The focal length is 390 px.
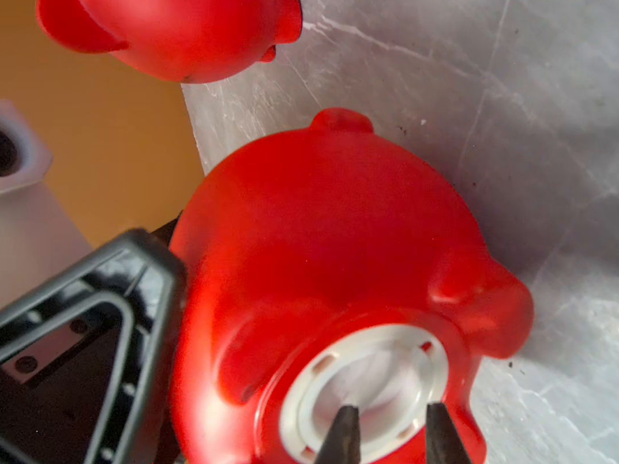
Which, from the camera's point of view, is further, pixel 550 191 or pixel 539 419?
pixel 539 419

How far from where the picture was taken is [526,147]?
103mm

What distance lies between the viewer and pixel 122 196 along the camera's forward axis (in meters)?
0.645

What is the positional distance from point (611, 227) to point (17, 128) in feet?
0.704

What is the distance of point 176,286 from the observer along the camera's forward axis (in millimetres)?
94

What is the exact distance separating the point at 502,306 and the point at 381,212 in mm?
39

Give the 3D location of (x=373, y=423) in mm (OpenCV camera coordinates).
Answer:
(19, 50, 111)

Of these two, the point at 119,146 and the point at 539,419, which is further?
the point at 119,146

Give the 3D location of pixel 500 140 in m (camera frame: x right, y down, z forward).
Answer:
(0.060, -0.027, 0.112)

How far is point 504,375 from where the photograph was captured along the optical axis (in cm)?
13.8

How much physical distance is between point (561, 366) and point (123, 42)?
0.214 meters

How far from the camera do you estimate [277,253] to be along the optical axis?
0.301 feet

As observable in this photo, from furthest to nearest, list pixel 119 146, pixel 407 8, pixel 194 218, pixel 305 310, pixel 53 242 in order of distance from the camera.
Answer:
pixel 119 146 → pixel 53 242 → pixel 407 8 → pixel 194 218 → pixel 305 310

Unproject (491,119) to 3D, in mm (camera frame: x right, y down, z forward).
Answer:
(58, -34, 113)

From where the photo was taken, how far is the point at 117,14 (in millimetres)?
178

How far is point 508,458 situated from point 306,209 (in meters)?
0.131

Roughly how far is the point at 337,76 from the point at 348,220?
124mm

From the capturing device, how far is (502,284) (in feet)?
0.303

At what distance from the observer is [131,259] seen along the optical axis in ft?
0.309

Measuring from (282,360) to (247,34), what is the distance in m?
0.158

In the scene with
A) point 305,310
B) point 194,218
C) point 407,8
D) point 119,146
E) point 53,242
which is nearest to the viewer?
point 305,310

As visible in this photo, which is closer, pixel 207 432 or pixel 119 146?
pixel 207 432

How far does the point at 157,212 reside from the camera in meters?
0.660
